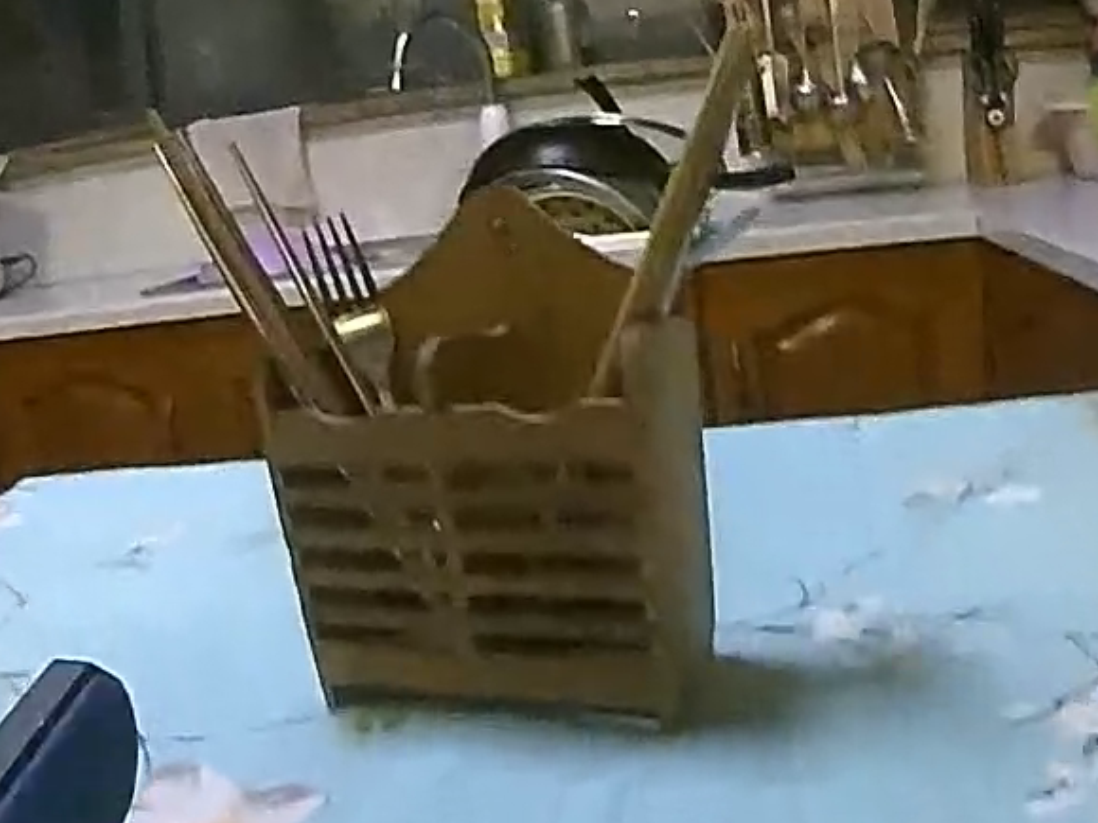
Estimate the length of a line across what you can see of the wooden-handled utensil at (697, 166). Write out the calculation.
Physical span ≈ 12.6 cm
Opposite edges: (609, 394), (752, 27)
Span in the image = sqrt((752 - 609)^2 + (394 - 27)^2) = 394 px
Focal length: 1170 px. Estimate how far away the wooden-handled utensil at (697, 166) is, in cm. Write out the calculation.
Depth = focal length * physical span / span in the image = 1170 * 12.6 / 394 = 37.4 cm
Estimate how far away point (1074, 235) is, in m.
1.060
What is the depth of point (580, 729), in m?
0.373
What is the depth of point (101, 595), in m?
0.534
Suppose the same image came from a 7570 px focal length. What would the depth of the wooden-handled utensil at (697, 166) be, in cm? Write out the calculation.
Depth = focal length * physical span / span in the image = 7570 * 12.6 / 394 = 242.1 cm
